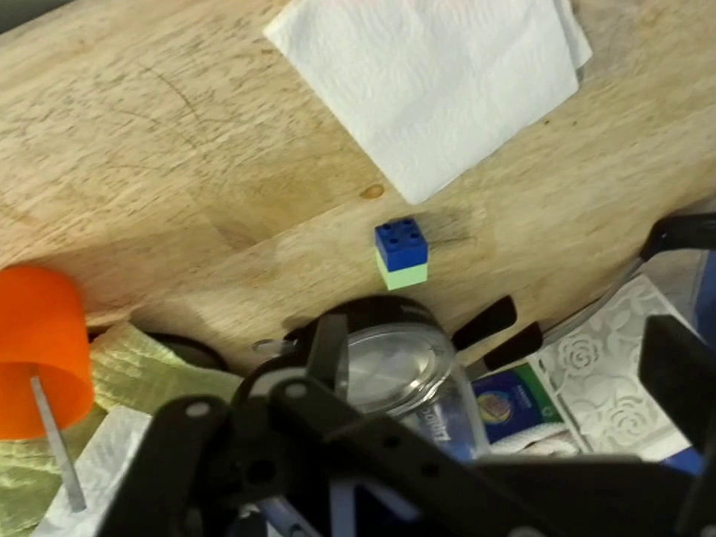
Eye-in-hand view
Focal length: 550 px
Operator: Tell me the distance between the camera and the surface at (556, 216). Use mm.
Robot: 471 millimeters
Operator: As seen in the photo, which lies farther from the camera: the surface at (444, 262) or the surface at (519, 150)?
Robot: the surface at (444, 262)
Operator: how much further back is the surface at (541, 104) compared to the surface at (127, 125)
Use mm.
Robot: 54 millimeters
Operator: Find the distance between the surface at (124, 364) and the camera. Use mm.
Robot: 401 millimeters
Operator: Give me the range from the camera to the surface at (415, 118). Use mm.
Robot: 349 millimeters
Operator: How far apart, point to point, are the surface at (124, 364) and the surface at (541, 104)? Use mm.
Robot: 343 millimeters
